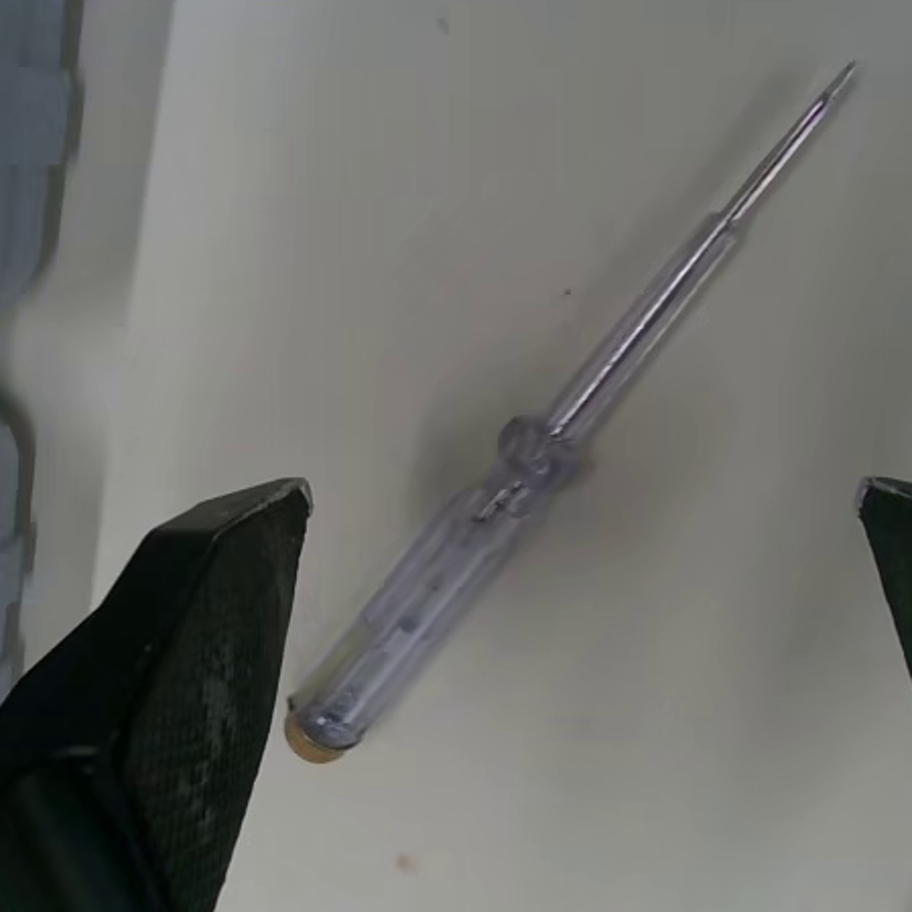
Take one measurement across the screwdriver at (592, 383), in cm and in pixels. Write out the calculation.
Real span ≈ 13.7 cm
Edge pixels: (300, 754), (832, 79)
Apparent span = √((832 − 300)² + (754 − 79)²) = 859 px
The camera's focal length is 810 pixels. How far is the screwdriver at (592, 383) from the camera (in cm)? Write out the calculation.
Depth = focal length × real span ÷ apparent span = 810 × 13.7 ÷ 859 = 12.9 cm
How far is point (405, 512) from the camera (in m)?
0.129
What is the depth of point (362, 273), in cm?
12.1
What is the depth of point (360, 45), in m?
0.112
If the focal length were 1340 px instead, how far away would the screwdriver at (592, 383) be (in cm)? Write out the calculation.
Depth = focal length × real span ÷ apparent span = 1340 × 13.7 ÷ 859 = 21.4 cm
